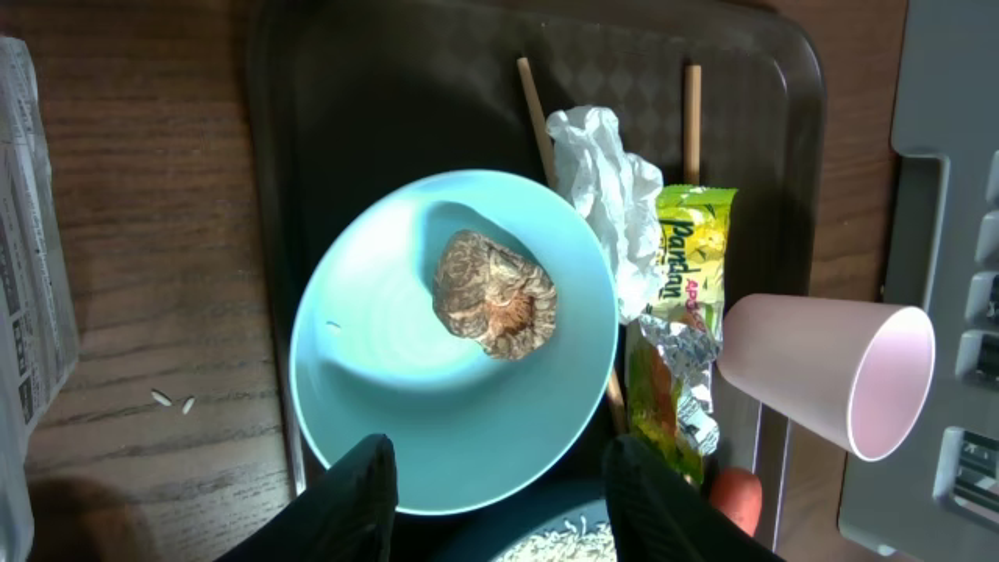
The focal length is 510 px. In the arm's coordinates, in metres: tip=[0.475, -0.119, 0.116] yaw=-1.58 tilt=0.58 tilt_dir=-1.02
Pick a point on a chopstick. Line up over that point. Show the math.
Chopstick: pixel (522, 67)
Going straight down, the gripper lands at: (354, 324)
Error right in the picture ≈ 0.072 m
Error up in the picture ≈ 0.102 m
Picture right, in the arm's axes = (cos(yaw), sin(yaw)) = (cos(-1.58), sin(-1.58)) = (-0.009, -1.000)
Picture up, in the arm's axes = (-sin(yaw), cos(yaw)) = (1.000, -0.009)
Move = error right × picture right + error up × picture up = 0.072 × (-0.009, -1.000) + 0.102 × (1.000, -0.009) = (0.101, -0.073) m
Goal = tip + move = (0.475, -0.119) + (0.101, -0.073) = (0.576, -0.192) m
Distance to move = √(0.101² + (-0.073)²) = 0.125 m
Lined up before moving (within 0.02 m)? 0.125 ≥ 0.02, so no
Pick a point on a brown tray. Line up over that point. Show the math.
Brown tray: pixel (386, 96)
Going straight down, the gripper lands at: (354, 324)
Error right in the picture ≈ 0.015 m
Error up in the picture ≈ 0.086 m
Picture right, in the arm's axes = (cos(yaw), sin(yaw)) = (cos(-1.58), sin(-1.58)) = (-0.009, -1.000)
Picture up, in the arm's axes = (-sin(yaw), cos(yaw)) = (1.000, -0.009)
Move = error right × picture right + error up × picture up = 0.015 × (-0.009, -1.000) + 0.086 × (1.000, -0.009) = (0.086, -0.016) m
Goal = tip + move = (0.475, -0.119) + (0.086, -0.016) = (0.561, -0.135) m
Distance to move = √(0.086² + (-0.016)²) = 0.087 m
Lined up before moving (within 0.02 m)? 0.087 ≥ 0.02, so no
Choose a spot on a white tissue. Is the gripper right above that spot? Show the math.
White tissue: pixel (609, 180)
Going straight down, the gripper lands at: (354, 324)
Error right in the picture ≈ 0.077 m
Error up in the picture ≈ 0.055 m
Picture right, in the arm's axes = (cos(yaw), sin(yaw)) = (cos(-1.58), sin(-1.58)) = (-0.009, -1.000)
Picture up, in the arm's axes = (-sin(yaw), cos(yaw)) = (1.000, -0.009)
Move = error right × picture right + error up × picture up = 0.077 × (-0.009, -1.000) + 0.055 × (1.000, -0.009) = (0.054, -0.077) m
Goal = tip + move = (0.475, -0.119) + (0.054, -0.077) = (0.529, -0.196) m
Distance to move = √(0.054² + (-0.077)²) = 0.094 m
Lined up (within 0.02 m)? 0.094 ≥ 0.02, so no
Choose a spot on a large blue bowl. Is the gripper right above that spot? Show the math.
Large blue bowl: pixel (479, 416)
Going straight down, the gripper lands at: (354, 324)
Error right in the picture ≈ 0.049 m
Error up in the picture ≈ -0.044 m
Picture right, in the arm's axes = (cos(yaw), sin(yaw)) = (cos(-1.58), sin(-1.58)) = (-0.009, -1.000)
Picture up, in the arm's axes = (-sin(yaw), cos(yaw)) = (1.000, -0.009)
Move = error right × picture right + error up × picture up = 0.049 × (-0.009, -1.000) + (-0.044) × (1.000, -0.009) = (-0.044, -0.049) m
Goal = tip + move = (0.475, -0.119) + (-0.044, -0.049) = (0.431, -0.168) m
Distance to move = √((-0.044)² + (-0.049)²) = 0.066 m
Lined up (within 0.02 m)? 0.066 ≥ 0.02, so no
